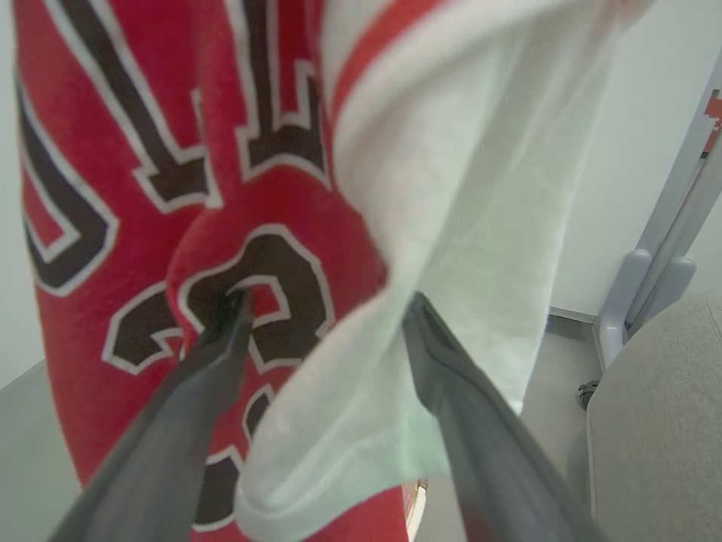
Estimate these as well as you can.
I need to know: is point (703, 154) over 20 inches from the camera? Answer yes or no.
yes
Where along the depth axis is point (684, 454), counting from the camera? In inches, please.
roughly 12.4 inches
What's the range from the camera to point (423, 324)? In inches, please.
roughly 3.7 inches
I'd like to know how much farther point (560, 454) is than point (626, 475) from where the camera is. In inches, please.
roughly 8.6 inches
